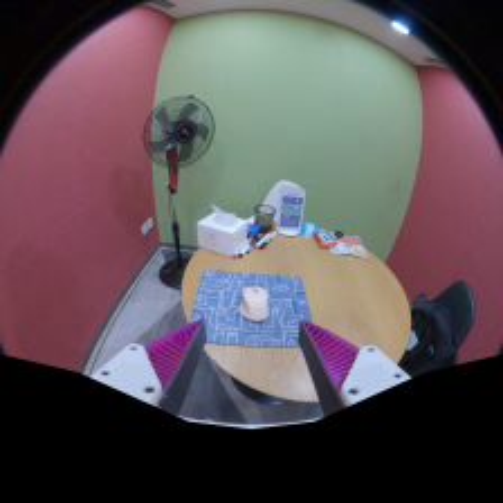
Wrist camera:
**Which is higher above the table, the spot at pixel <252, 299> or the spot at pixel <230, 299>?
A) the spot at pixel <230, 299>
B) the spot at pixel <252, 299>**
B

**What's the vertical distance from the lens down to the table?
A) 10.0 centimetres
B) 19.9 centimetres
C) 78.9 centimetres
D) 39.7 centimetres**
D

